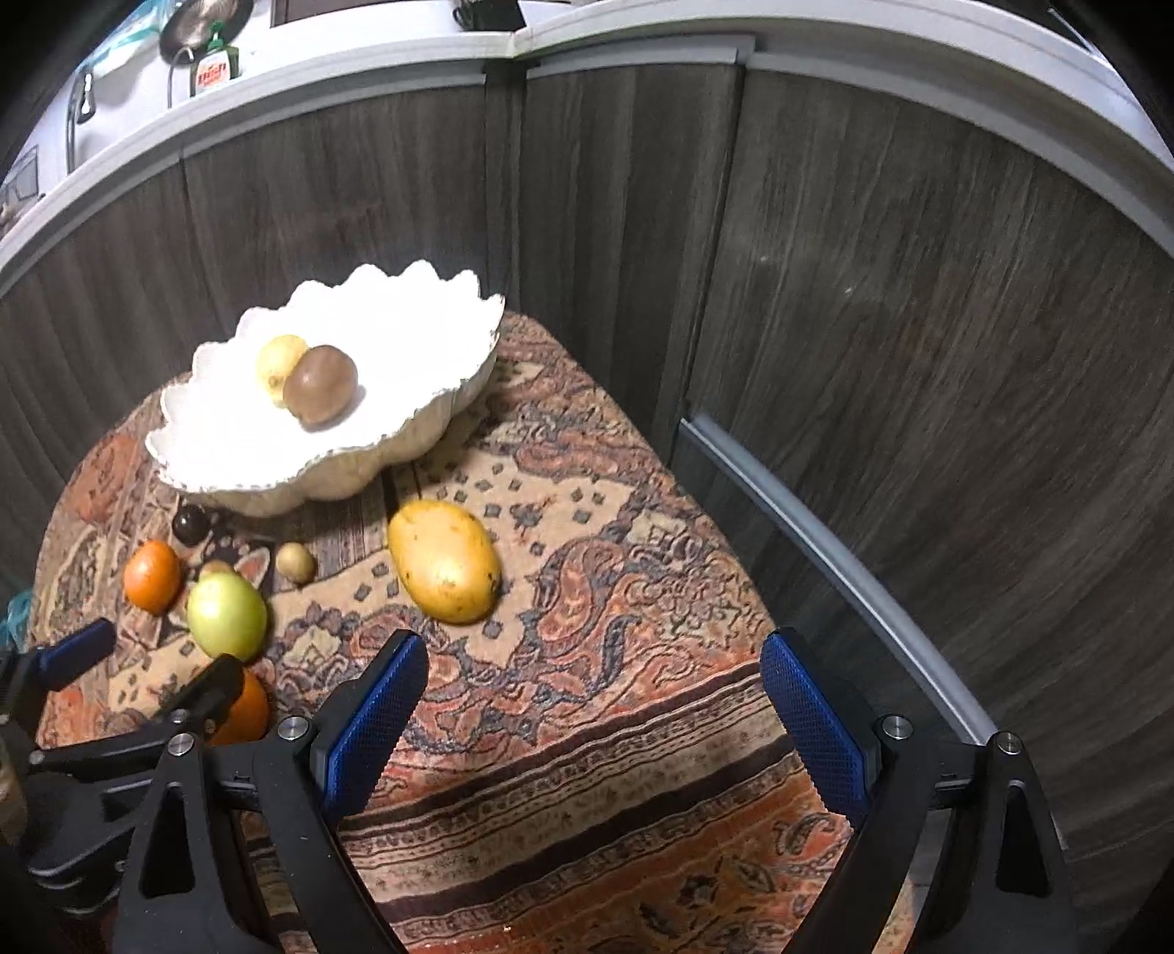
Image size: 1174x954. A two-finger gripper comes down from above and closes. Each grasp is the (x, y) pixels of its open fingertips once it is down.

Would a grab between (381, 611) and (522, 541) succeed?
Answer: Yes

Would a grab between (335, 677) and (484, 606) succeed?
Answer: No

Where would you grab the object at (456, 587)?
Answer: [[386, 594], [507, 538]]

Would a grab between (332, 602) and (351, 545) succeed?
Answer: No

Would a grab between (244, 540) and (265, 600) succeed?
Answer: No

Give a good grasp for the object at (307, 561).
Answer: [[269, 564], [333, 573]]

